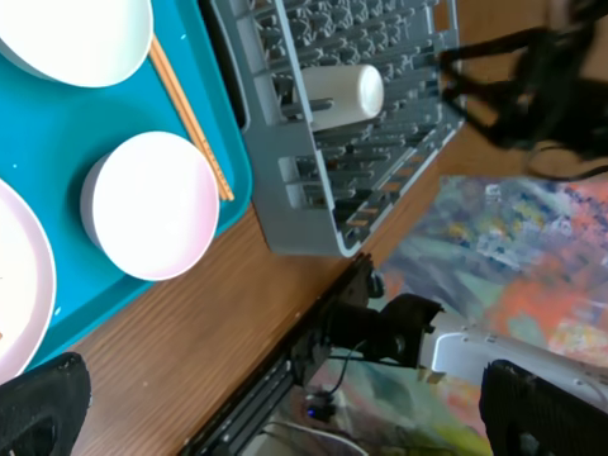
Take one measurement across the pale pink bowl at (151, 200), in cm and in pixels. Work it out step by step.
Physical size: about 11.3 cm
Edge pixels: (107, 155), (201, 255)
Apparent size = sqrt((201 - 107)^2 + (255 - 155)^2) = 137 px
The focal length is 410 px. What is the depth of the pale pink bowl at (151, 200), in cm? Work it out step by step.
Distance = focal length * physical size / apparent size = 410 * 11.3 / 137 = 33.8 cm
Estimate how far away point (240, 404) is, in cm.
47.7
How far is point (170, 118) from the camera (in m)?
0.390
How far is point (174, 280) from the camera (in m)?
0.410
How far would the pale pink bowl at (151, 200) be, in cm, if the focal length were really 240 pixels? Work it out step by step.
Distance = focal length * physical size / apparent size = 240 * 11.3 / 137 = 19.8 cm
